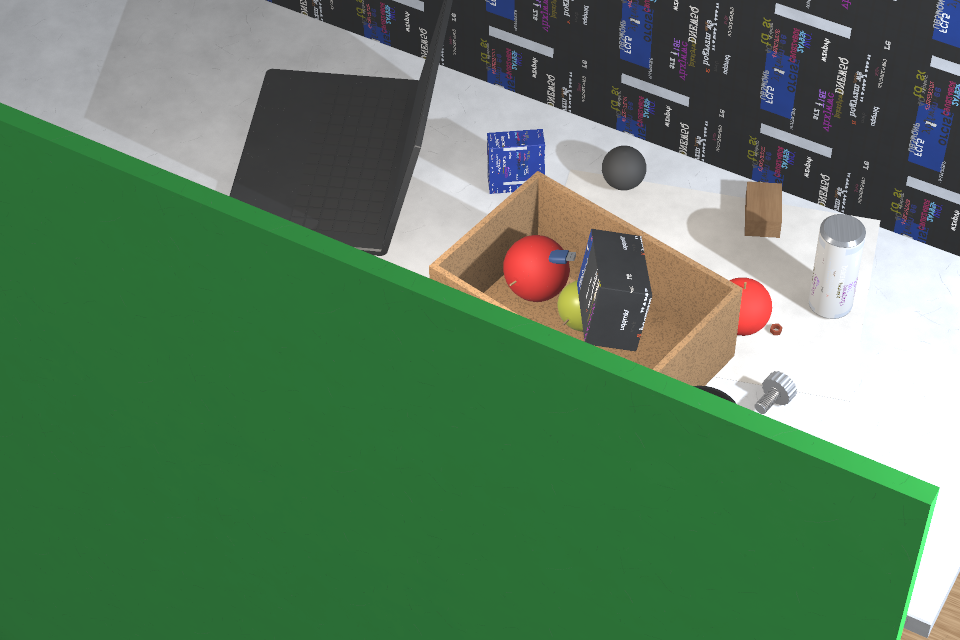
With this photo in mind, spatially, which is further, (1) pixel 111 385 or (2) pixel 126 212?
(1) pixel 111 385

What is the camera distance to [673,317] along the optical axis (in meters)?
2.442

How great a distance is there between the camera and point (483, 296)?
2327mm

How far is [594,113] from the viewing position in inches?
122.18

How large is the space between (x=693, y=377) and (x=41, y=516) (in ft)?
2.731

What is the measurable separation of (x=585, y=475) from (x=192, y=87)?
1098 millimetres

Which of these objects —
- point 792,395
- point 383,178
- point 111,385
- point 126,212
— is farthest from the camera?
point 383,178

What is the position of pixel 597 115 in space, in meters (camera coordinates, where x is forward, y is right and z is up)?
(3.103, 0.178, 0.310)

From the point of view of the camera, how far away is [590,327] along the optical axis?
2293mm

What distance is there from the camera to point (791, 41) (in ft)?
9.199

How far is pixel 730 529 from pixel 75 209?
27.90 inches

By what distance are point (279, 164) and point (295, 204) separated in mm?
77

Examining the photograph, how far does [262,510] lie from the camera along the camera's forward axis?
2232mm

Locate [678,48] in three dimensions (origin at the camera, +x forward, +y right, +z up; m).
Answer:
(2.921, 0.284, 0.388)

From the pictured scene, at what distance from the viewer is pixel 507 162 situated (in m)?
2.562

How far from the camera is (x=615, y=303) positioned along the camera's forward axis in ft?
7.466

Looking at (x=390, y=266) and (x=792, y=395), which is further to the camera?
(x=792, y=395)
